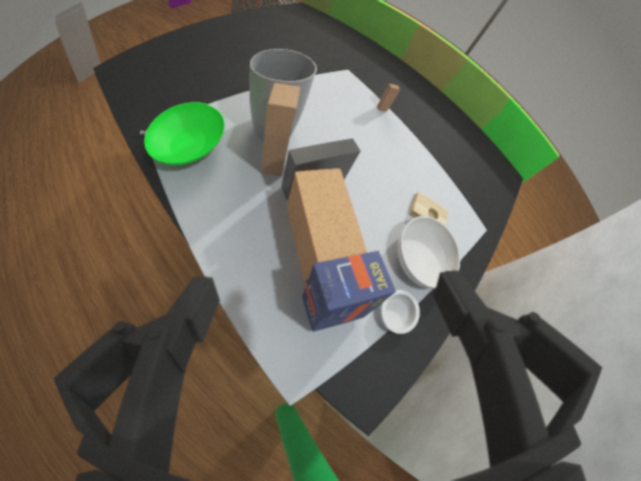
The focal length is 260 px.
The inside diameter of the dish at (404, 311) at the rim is 1.7 in.
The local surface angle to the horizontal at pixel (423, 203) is 1°.
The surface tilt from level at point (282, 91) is 0°.
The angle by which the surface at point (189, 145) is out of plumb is 90°.
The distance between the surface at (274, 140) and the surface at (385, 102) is 10.5 in.
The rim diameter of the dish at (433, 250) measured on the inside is 3.8 in.
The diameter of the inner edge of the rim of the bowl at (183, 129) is 4.5 in.
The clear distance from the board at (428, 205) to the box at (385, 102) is 7.4 in.
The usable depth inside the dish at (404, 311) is 0.5 in.
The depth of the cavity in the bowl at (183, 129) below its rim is 1.1 in.
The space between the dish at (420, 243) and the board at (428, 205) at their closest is 0.3 in.
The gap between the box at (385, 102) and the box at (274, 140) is 8.7 in.
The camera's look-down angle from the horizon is 65°.
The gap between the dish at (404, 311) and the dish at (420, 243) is 0.6 in.
